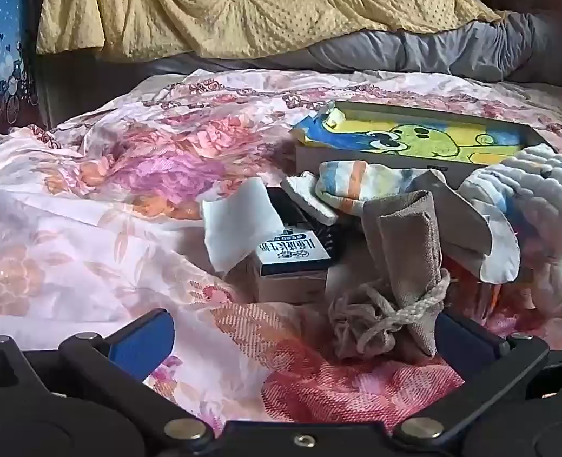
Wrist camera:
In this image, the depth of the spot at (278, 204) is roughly 34.0cm.
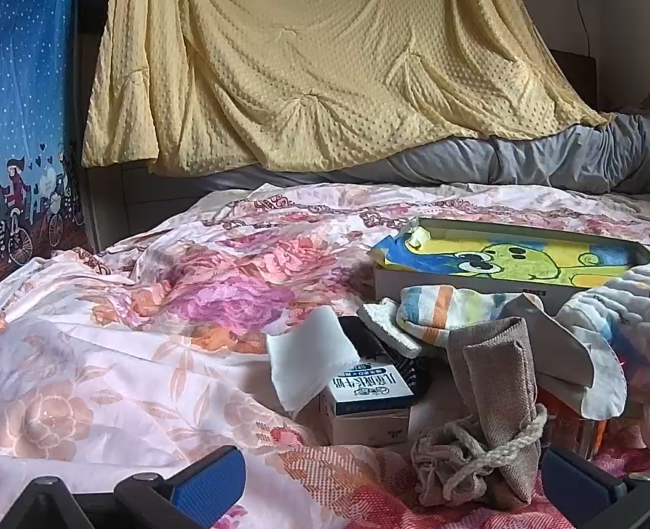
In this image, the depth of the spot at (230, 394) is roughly 29.5cm.
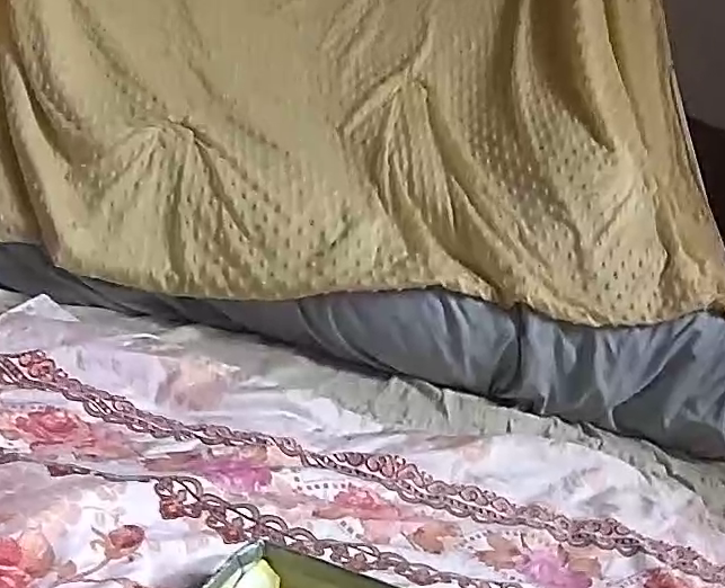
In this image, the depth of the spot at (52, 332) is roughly 95.6cm.
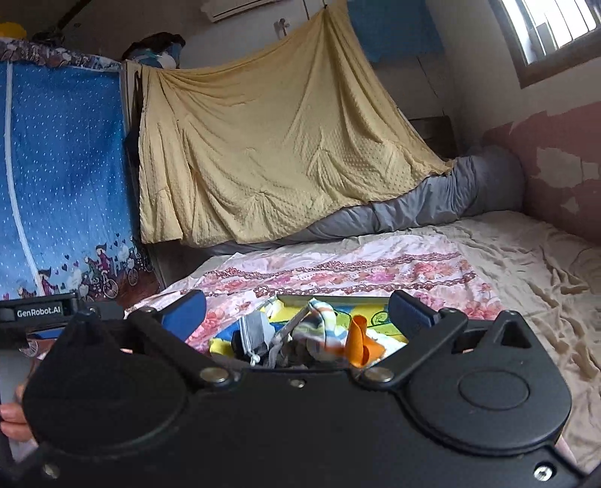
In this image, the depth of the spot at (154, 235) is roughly 132.4cm.
